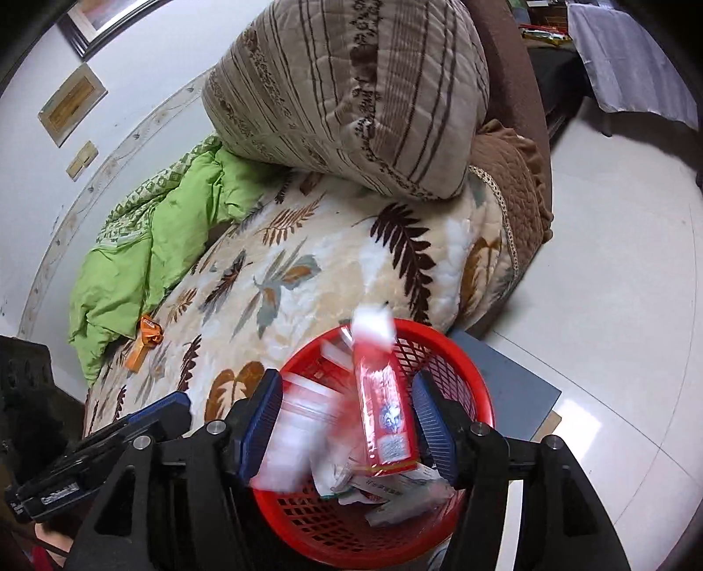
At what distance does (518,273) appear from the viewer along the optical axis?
403 mm

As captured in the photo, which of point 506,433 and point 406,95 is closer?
point 406,95

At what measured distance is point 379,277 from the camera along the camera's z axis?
0.294 meters

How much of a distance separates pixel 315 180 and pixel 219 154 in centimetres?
39.9

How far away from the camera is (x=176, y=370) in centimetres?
40.1

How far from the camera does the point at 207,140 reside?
2.345 ft

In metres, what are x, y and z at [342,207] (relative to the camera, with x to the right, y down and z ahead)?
(-0.008, -0.155, 0.422)

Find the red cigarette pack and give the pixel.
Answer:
[385, 409]

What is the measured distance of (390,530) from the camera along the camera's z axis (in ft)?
0.592

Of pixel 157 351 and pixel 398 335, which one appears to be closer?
pixel 398 335

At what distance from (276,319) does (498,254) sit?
0.315 meters

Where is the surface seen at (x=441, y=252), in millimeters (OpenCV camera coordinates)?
(109, -58, 293)

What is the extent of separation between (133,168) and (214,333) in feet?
3.204

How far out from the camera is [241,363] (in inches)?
12.25

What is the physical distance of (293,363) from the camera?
0.833 ft

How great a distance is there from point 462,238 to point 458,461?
0.935 feet

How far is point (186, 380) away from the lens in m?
0.355

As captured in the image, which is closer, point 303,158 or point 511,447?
point 511,447
